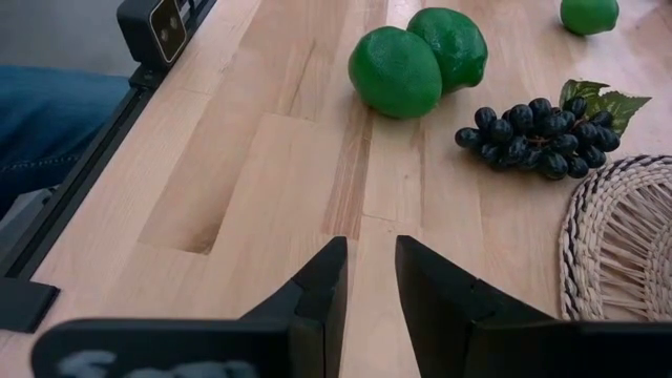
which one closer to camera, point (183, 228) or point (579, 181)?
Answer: Point (183, 228).
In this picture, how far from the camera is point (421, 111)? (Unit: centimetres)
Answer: Approximately 28.0 centimeters.
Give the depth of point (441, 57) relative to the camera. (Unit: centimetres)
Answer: Its depth is about 29.2 centimeters.
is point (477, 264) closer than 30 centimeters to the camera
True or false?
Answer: true
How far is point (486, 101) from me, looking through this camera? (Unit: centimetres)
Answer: It's 33.8 centimeters away.
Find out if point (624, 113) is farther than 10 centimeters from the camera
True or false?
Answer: true
